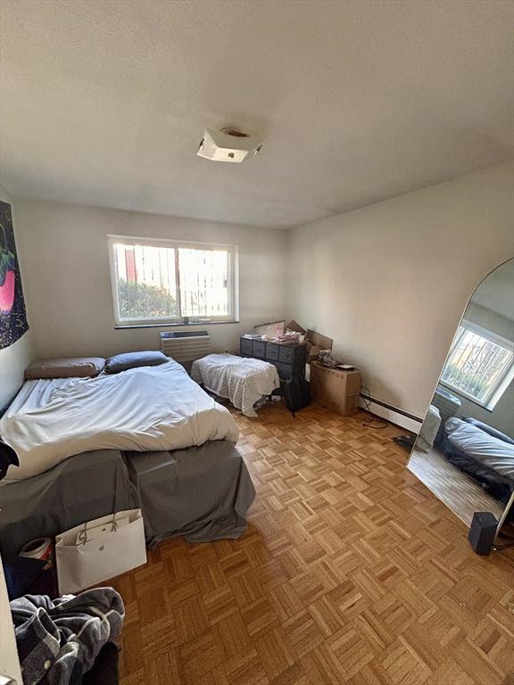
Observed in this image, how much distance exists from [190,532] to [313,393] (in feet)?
7.56

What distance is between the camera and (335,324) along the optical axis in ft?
12.0

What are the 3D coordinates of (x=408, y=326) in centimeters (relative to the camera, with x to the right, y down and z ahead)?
(152, -16, 277)

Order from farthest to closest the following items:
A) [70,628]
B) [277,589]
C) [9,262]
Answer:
1. [9,262]
2. [277,589]
3. [70,628]

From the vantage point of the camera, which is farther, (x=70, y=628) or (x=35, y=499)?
(x=35, y=499)

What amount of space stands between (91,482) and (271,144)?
2.20m

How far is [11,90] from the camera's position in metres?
1.29

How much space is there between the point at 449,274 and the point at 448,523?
1926mm

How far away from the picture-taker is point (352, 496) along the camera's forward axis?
1979 millimetres

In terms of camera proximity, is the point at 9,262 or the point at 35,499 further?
the point at 9,262

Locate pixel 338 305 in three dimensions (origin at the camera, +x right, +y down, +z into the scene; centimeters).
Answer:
(106, -48, 359)

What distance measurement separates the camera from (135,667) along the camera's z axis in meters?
1.06

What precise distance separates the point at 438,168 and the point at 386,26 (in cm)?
148

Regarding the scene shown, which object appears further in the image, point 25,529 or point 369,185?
point 369,185

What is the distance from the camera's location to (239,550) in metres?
1.57

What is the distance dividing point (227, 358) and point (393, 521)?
255cm

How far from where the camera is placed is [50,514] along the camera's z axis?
1307 millimetres

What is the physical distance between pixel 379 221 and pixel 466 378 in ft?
5.92

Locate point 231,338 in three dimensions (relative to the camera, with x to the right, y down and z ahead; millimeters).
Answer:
(-396, -63, 4305)

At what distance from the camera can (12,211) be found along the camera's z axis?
9.27 ft

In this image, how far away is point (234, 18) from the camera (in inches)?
36.7

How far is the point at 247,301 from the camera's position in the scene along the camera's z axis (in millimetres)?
4328

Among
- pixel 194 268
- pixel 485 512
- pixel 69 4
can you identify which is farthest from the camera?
pixel 194 268
